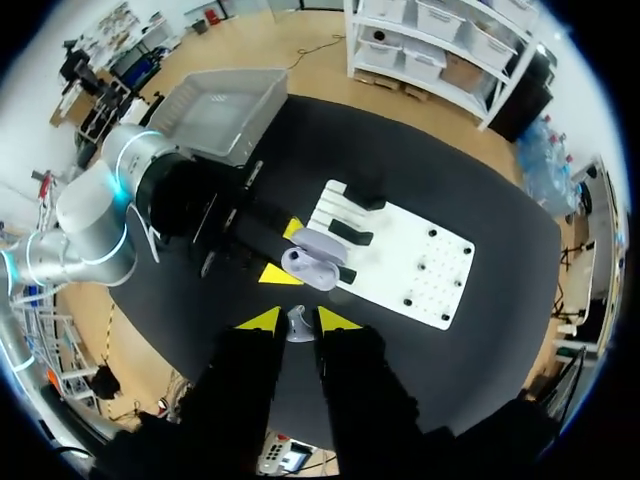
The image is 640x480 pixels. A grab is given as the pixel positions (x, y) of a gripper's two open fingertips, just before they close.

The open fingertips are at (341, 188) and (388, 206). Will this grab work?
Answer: Yes

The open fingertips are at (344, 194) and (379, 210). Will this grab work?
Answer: No

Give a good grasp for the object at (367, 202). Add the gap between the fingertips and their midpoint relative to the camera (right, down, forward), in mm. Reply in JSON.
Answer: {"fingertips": [[357, 214], [367, 190]], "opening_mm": 44, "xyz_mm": [89, -50, 329]}

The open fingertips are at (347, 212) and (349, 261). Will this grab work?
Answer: No

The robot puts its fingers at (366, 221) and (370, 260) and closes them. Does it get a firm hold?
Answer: Yes

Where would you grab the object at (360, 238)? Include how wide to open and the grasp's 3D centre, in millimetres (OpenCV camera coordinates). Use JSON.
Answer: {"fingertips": [[327, 222], [371, 247]], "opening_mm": 79, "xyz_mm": [66, 2, 326]}

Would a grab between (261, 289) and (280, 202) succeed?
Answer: Yes

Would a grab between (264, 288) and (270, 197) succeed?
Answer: Yes

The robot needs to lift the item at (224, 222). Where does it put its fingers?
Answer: [[259, 291], [285, 201]]

